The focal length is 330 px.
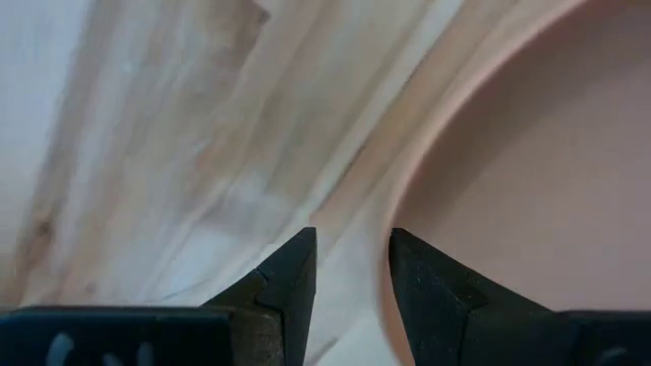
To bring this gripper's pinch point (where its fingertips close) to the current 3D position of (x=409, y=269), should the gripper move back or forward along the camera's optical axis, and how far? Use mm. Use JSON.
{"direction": "back", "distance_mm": 24}

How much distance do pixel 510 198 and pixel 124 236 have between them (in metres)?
0.15

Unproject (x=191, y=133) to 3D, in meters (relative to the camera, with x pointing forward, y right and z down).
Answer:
(0.110, -0.046, -0.018)

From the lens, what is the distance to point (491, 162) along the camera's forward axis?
0.12 metres

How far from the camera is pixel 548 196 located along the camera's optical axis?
123 millimetres

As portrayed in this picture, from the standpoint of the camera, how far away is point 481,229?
0.13 m

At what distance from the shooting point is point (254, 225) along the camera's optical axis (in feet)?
0.41

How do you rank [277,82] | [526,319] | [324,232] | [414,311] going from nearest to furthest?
1. [526,319]
2. [414,311]
3. [277,82]
4. [324,232]

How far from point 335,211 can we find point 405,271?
0.04 metres

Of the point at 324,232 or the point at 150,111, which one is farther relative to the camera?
the point at 324,232

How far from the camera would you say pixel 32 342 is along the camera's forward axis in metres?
0.04

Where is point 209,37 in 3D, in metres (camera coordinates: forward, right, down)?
(0.098, -0.036, -0.045)

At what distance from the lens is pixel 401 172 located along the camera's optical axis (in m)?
0.12

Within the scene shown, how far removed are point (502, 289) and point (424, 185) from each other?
0.06 metres

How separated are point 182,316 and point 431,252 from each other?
66mm

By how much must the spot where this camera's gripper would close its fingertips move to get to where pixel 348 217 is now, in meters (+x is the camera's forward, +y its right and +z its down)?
(0.015, -0.002, -0.007)

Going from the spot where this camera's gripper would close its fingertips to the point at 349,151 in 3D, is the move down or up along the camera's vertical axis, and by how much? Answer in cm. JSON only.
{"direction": "up", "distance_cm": 3.1}

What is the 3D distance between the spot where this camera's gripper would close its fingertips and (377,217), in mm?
19

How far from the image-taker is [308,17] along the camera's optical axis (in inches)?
3.82

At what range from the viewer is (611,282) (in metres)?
0.14

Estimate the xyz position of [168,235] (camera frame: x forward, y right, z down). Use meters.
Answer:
(0.126, -0.061, 0.019)

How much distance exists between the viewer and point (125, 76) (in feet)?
0.34

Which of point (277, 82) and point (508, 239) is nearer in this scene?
point (277, 82)

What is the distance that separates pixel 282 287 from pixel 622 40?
4.85 inches

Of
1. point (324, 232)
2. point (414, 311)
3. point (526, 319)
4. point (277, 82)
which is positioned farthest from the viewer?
point (324, 232)

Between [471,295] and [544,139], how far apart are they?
3.12 inches
